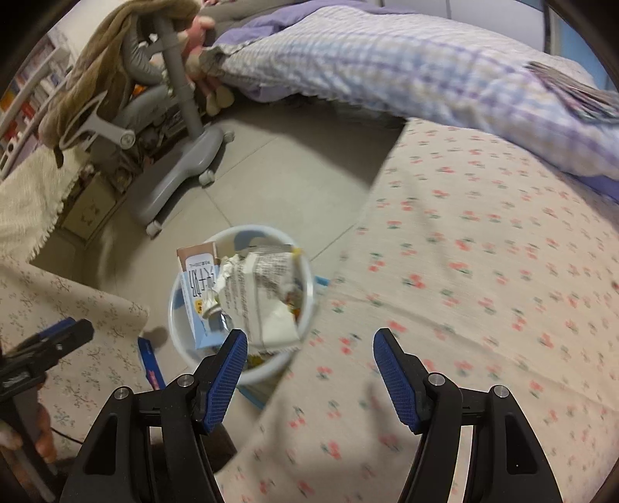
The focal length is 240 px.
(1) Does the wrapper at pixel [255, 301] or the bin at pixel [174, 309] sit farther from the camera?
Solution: bin
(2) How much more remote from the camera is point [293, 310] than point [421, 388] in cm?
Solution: 15.1
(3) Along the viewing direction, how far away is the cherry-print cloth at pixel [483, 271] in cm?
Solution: 17.4
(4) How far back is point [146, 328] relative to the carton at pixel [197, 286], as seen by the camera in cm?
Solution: 39.9
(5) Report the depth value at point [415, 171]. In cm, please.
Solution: 24.8
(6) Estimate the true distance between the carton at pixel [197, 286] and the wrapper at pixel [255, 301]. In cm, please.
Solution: 9.3
